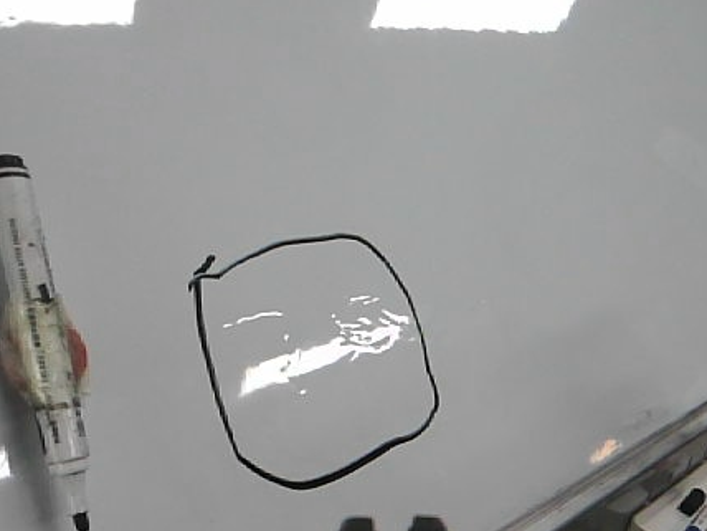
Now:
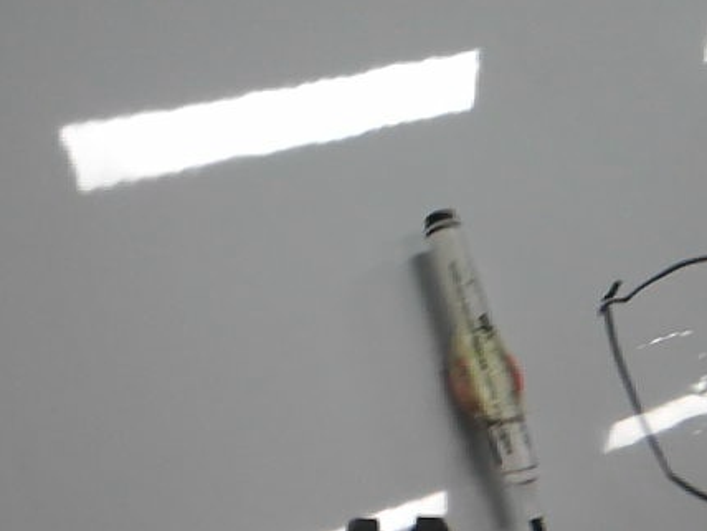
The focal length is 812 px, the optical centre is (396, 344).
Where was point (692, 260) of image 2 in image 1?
[290, 241]
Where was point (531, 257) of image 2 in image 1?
[116, 219]
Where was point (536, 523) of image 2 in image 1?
[79, 518]
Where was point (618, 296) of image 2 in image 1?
[210, 272]
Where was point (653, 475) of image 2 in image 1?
[222, 457]
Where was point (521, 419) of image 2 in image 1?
[75, 404]
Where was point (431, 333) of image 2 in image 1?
out of view
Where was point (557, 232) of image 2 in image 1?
[149, 195]
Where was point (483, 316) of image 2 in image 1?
[42, 286]
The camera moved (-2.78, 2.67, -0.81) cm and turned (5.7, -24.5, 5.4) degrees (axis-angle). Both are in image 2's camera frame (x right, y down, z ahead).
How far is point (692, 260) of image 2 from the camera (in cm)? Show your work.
Match in image 1: (290, 241)
Lens distortion: small
Corrected for the turn = (290, 241) rotated by (-5.7, 24.5, -5.4) degrees = (639, 315)
Disparity in y = 315 - 260 = 55 px
Pixels from centre = 315 - 344 = -29 px
Depth = (focal length × move down - pixels from centre × move ahead) / disparity = (812 × 2.67 - (-29) × (-0.81)) / 55 = (2168.04 - 23.49) / 55 = 2144.55 / 55 = 39.0 cm
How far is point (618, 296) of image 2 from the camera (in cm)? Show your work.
Match in image 1: (210, 272)
Lens distortion: small
Corrected for the turn = (210, 272) rotated by (-5.7, 24.5, -5.4) degrees = (560, 355)
Disparity in y = 355 - 296 = 59 px
Pixels from centre = 355 - 344 = 11 px
Depth = (focal length × move down - pixels from centre × move ahead) / disparity = (812 × 2.67 - 11 × (-0.81)) / 59 = (2168.04 - (-8.91)) / 59 = 2176.95 / 59 = 36.9 cm
